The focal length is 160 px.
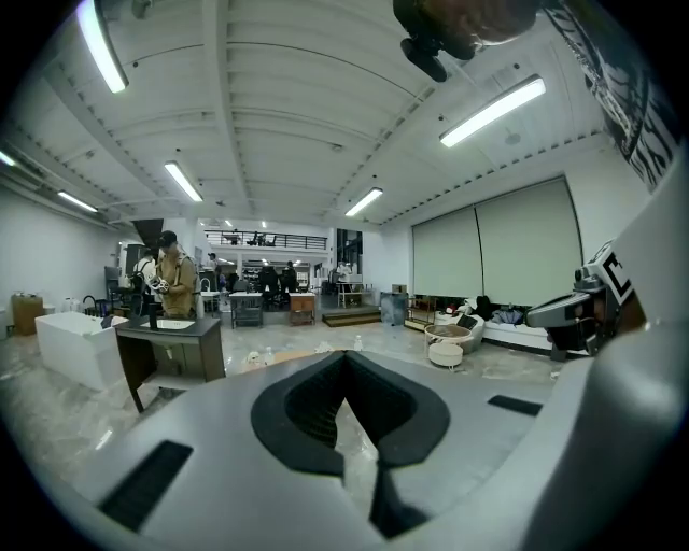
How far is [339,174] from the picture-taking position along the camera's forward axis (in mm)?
2519

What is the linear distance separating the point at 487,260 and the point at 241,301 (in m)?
5.32

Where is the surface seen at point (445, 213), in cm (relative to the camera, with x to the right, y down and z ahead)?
(225.7, -132.8, 313.3)

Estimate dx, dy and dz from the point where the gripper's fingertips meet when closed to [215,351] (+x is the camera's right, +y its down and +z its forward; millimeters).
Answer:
(-1062, 594, 956)

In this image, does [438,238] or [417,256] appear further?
[417,256]

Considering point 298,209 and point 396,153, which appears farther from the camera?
point 298,209

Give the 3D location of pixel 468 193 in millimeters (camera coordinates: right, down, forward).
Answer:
(2406, -1542, 2465)

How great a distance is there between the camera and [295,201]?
348.6 cm

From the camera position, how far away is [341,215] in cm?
438.0

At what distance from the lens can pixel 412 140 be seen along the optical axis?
166.3 cm

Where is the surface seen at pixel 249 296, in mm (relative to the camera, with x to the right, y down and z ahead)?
(-2144, 528, 3393)

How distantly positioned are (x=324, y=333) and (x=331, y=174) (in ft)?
10.09

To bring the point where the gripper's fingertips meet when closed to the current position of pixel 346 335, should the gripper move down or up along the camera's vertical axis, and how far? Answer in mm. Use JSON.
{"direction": "down", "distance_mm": 1208}

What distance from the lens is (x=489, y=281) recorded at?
2423 millimetres

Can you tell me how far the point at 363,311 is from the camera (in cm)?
447.3

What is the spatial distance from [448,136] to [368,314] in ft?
13.57

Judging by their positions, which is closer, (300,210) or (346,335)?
(346,335)

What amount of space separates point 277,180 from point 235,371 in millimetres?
3057

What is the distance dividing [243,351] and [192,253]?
294.0 cm

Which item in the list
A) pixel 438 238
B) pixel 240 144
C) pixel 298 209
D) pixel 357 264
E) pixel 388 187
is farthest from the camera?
pixel 357 264

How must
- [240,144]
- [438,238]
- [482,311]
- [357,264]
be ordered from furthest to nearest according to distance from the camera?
[357,264] > [438,238] > [482,311] > [240,144]

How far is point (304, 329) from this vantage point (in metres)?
3.50

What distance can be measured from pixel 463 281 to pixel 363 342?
94.79 inches

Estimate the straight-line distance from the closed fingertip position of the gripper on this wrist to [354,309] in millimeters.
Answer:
4626

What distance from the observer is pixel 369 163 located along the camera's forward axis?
211.0 cm

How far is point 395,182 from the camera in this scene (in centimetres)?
269.3

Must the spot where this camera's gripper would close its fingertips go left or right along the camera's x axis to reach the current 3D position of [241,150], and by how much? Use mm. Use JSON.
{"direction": "left", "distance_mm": 1417}
